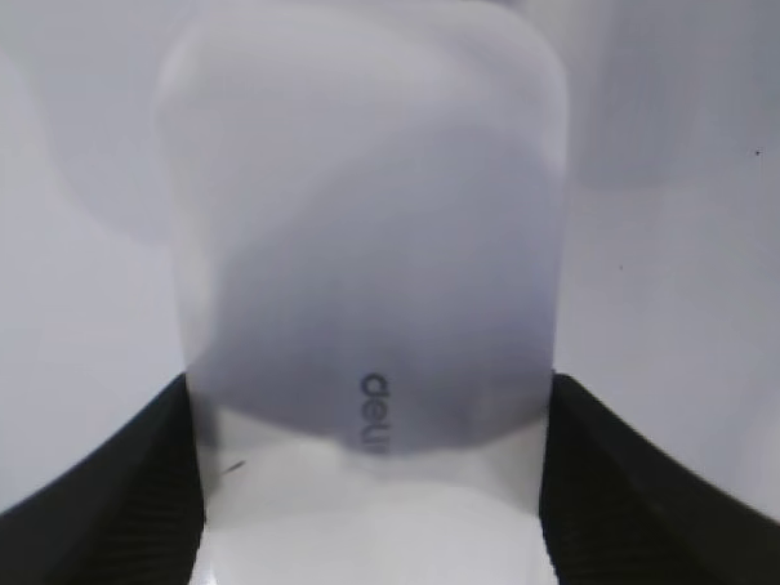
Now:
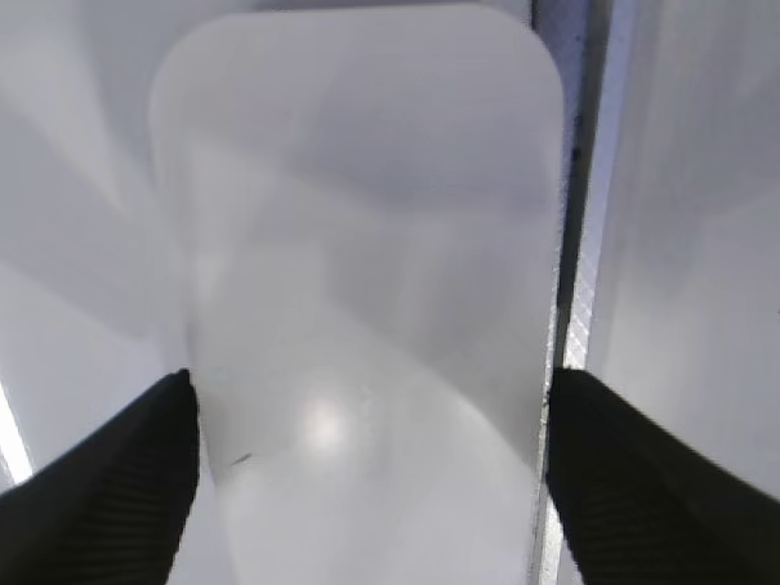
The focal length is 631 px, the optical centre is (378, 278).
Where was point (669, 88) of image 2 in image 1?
[536, 137]
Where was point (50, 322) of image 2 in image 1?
[187, 257]
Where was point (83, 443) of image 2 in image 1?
on the gripper
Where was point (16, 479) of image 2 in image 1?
[137, 376]
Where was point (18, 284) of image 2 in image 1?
[174, 230]
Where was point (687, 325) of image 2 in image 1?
[569, 282]
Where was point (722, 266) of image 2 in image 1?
[582, 243]
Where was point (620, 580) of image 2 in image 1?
on the gripper
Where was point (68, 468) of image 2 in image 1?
on the gripper
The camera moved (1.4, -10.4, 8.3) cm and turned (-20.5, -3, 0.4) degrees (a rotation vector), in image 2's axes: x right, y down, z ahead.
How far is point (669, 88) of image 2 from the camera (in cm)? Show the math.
Match in image 1: (536, 137)
Lens distortion: small
Corrected for the turn = (536, 137) rotated by (20.5, 3, -0.4) degrees = (600, -140)
Parallax in y = -140 - 88 = -228 px
Pixels from centre = -140 - 278 = -418 px
Depth = (focal length * move down - pixels from centre * move ahead) / parallax = (631 * (-10.4) - (-418) * 8.3) / (-228) = (-6562.4 - (-3469.4)) / (-228) = -3093 / (-228) = 13.6 cm
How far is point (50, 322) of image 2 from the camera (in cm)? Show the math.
Match in image 1: (187, 257)
Lens distortion: small
Corrected for the turn = (187, 257) rotated by (20.5, 3, -0.4) degrees = (208, 21)
Parallax in y = 21 - 322 = -301 px
Pixels from centre = 21 - 278 = -257 px
Depth = (focal length * move down - pixels from centre * move ahead) / parallax = (631 * (-10.4) - (-257) * 8.3) / (-301) = (-6562.4 - (-2133.1)) / (-301) = -4429.3 / (-301) = 14.7 cm
